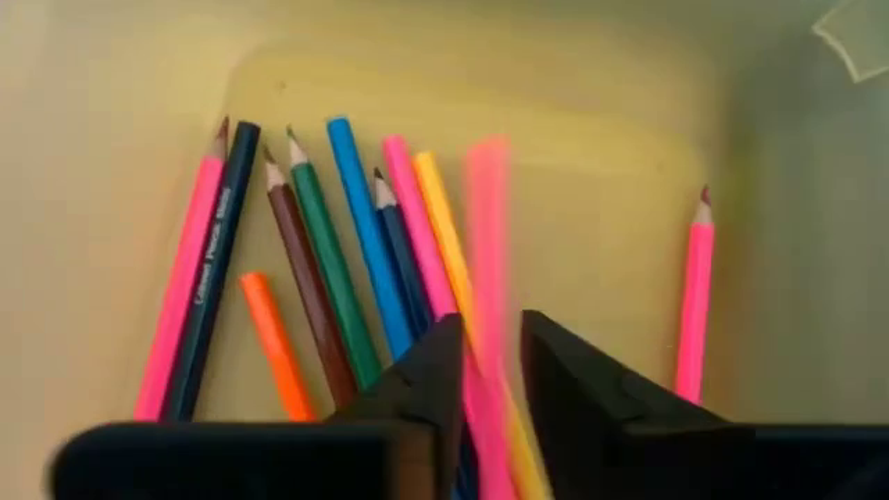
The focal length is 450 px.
From the camera's view, can you rule out the blurred pink pencil at x=485, y=221 being to the left of the pencils at x=331, y=264? yes
If I drag the pencils at x=331, y=264 straight toward the blurred pink pencil at x=485, y=221, which way does it move in the image, right or left? right
